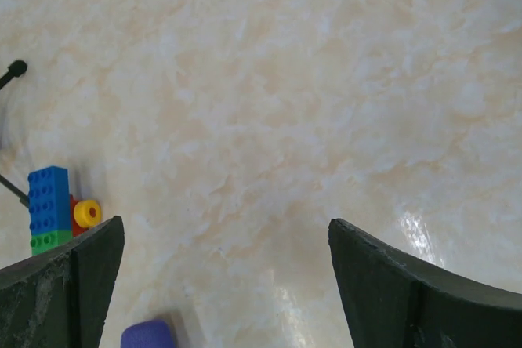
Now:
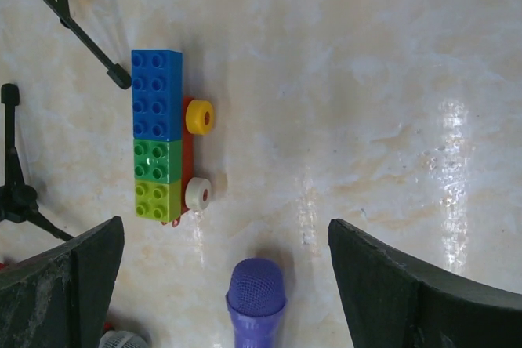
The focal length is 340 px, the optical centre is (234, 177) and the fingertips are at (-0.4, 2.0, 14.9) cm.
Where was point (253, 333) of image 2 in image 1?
out of view
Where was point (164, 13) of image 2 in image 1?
[62, 153]
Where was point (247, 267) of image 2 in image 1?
[137, 330]
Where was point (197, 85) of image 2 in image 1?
[87, 193]
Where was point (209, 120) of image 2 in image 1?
[96, 214]
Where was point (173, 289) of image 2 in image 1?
out of view
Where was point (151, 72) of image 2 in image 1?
[40, 182]
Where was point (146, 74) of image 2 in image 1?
[38, 184]
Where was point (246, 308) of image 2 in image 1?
out of view
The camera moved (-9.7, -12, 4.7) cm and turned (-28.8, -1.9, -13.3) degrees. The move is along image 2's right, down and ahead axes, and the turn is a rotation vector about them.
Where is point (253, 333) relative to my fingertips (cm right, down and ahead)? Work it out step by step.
Match in image 1: out of view, so can't triangulate
Depth ≈ 26.2 cm
Right of the camera = (x − centre x) × depth / focal length = (253 − 234) × 26.2 / 340 = 1.5 cm
Down from the camera = (y − centre y) × depth / focal length = (333 − 177) × 26.2 / 340 = 12.0 cm
Offset = (right, down, depth) − fingertips = (1.5, 12.0, 26.2) − (-0.4, 2.0, 14.9) = (1.9, 10.0, 11.3) cm
Between the fingers? no
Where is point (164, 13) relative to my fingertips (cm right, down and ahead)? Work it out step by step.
Match in image 1: (62, 153)
Lens distortion: small
Corrected for the turn = (62, 153) rotated by (28.8, 1.9, 13.3) degrees = (75, -89)
Parallax in y = -89 − 13 = -102 px
Pixels from centre = -89 − 177 = -266 px
Depth = (focal length × move down − pixels from centre × move ahead) / parallax = (340 × (-12) − (-266) × 4.7) / (-102) = (-4080 − (-1250.2)) / (-102) = -2829.8 / (-102) = 27.7 cm
Right of the camera = (x − centre x) × depth / focal length = (164 − 234) × 27.7 / 340 = -5.7 cm
Down from the camera = (y − centre y) × depth / focal length = (13 − 177) × 27.7 / 340 = -13.4 cm
Offset = (right, down, depth) − fingertips = (-5.7, -13.4, 27.7) − (-0.4, 2.0, 14.9) = (-5.3, -15.4, 12.8) cm
Between the fingers? no
